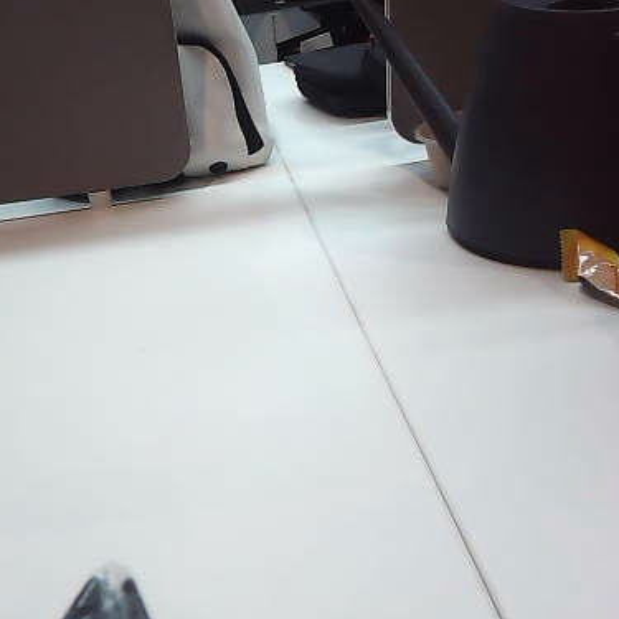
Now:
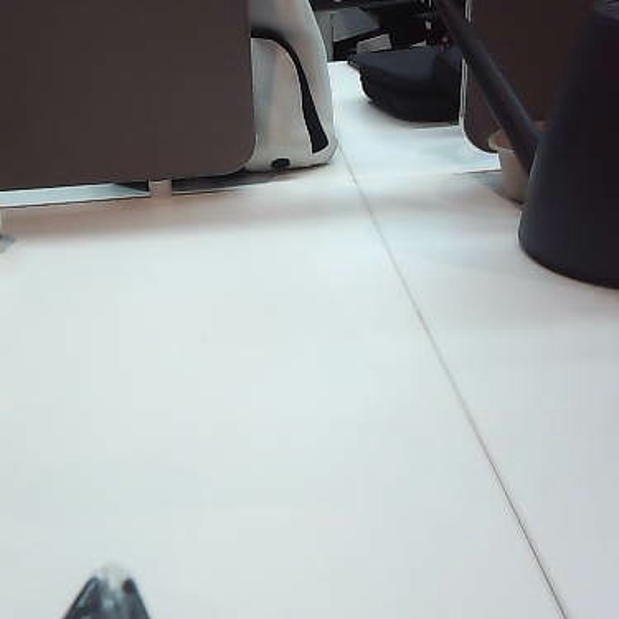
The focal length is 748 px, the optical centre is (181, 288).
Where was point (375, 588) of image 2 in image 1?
[308, 581]
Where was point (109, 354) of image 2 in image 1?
[49, 369]
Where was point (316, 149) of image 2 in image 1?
[251, 151]
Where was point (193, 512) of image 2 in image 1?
[131, 521]
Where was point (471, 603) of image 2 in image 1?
[400, 588]
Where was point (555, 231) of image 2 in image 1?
[478, 217]
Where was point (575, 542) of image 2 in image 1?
[500, 519]
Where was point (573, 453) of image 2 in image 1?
[498, 432]
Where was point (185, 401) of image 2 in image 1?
[124, 411]
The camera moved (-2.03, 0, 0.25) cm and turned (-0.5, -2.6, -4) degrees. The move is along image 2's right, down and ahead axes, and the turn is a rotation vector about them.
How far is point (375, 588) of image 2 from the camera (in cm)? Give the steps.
Same point in image 1: (308, 581)
Lens distortion: small
Corrected for the turn = (308, 581) rotated by (0.5, 2.6, 4) degrees = (322, 585)
Shift in x = 322 - 375 = -53 px
Pixels from centre = 322 - 181 = 141 px
Depth = (focal length * move right - pixels from centre * move ahead) / shift = (748 * (-2.03) - 141 * 0.25) / (-53) = (-1518.44 - 35.25) / (-53) = -1553.69 / (-53) = 29.3 cm
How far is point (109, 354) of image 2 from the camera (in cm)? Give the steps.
Same point in image 1: (49, 369)
Lens distortion: small
Corrected for the turn = (49, 369) rotated by (0.5, 2.6, 4) degrees = (79, 354)
Shift in x = 79 - 109 = -30 px
Pixels from centre = 79 - 181 = -102 px
Depth = (focal length * move right - pixels from centre * move ahead) / shift = (748 * (-2.03) - (-102) * 0.25) / (-30) = (-1518.44 - (-25.5)) / (-30) = -1492.94 / (-30) = 49.8 cm
